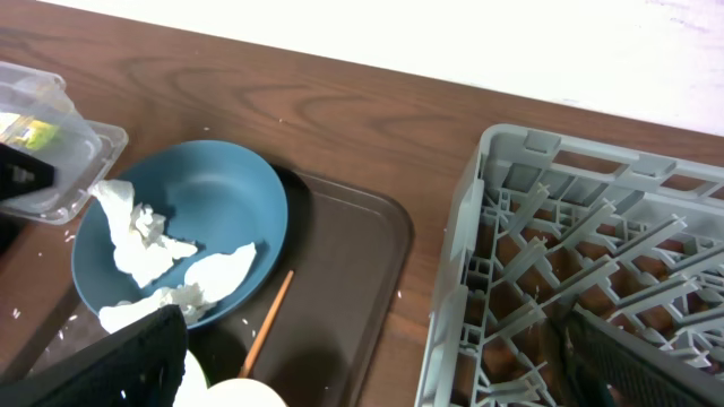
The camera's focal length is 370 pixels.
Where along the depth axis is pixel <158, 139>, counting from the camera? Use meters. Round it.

0.47

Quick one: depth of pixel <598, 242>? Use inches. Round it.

14

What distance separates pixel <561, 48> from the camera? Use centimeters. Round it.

42

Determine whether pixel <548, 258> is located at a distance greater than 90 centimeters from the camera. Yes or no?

No.

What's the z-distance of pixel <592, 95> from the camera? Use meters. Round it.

0.46

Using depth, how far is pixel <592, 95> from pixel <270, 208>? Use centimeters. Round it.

42

